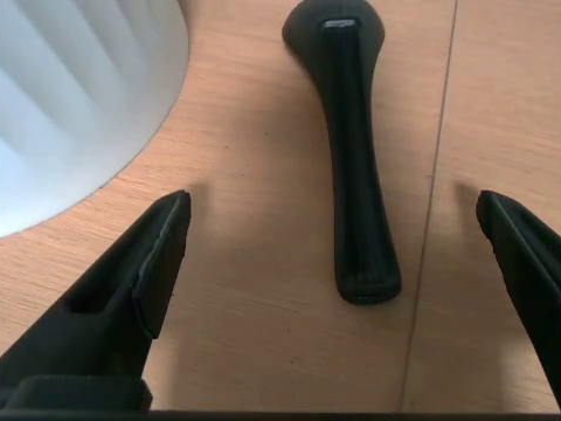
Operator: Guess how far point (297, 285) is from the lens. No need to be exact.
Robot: The camera is 14 cm from point (297, 285).
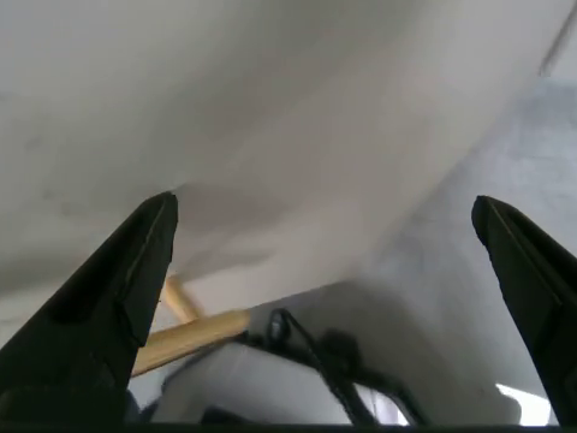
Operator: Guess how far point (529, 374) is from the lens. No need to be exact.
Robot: The camera is 59 cm from point (529, 374).
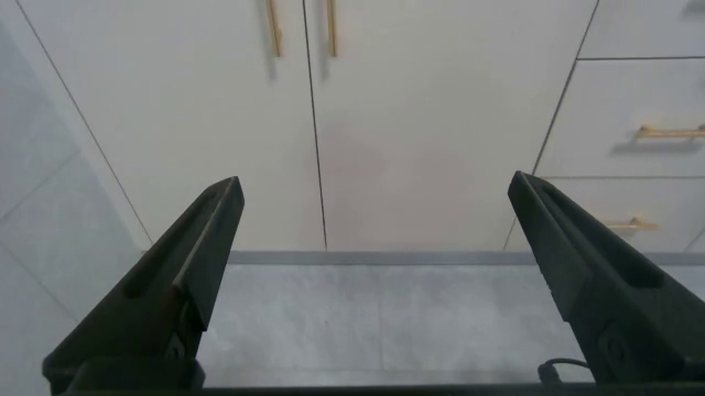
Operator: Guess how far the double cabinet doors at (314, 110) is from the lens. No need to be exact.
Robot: The camera is 57 cm from the double cabinet doors at (314, 110).
